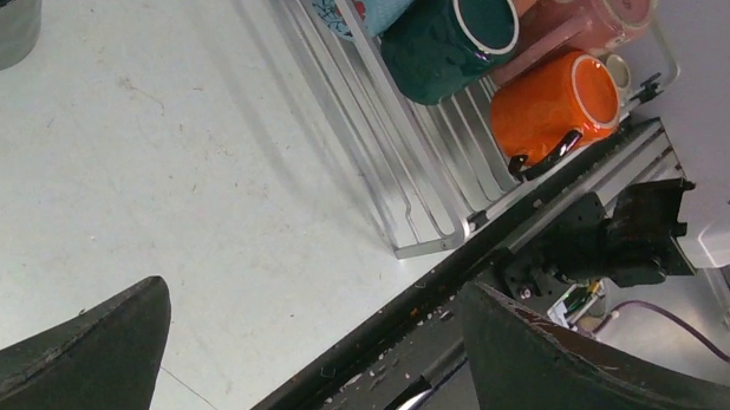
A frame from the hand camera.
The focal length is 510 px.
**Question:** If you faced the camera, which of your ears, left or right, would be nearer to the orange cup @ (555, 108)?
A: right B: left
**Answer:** B

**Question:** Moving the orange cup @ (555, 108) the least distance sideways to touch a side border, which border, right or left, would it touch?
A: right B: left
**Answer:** A

